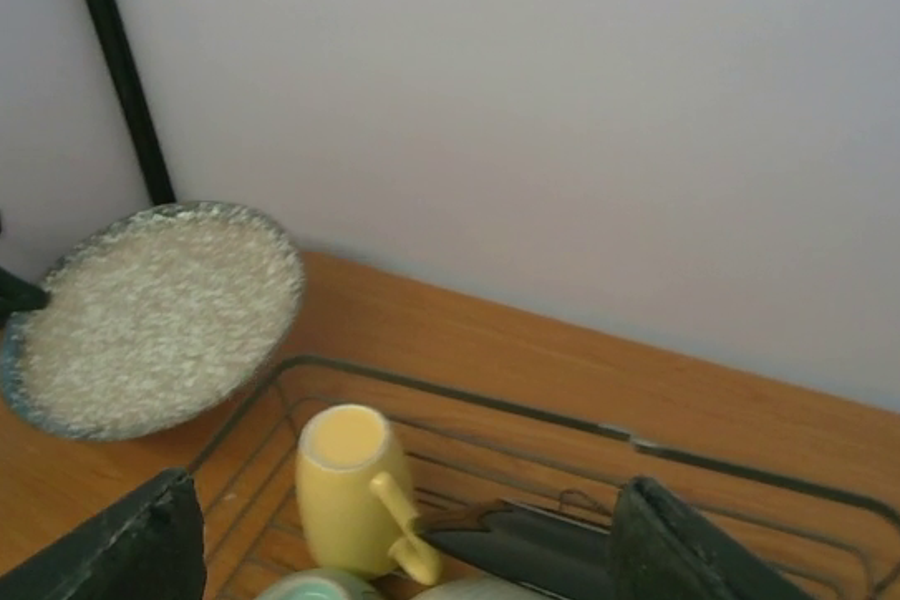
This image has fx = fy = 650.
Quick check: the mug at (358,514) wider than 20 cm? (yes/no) no
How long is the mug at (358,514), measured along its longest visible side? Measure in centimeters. ~11.6 cm
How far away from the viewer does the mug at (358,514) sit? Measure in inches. ~15.8 in
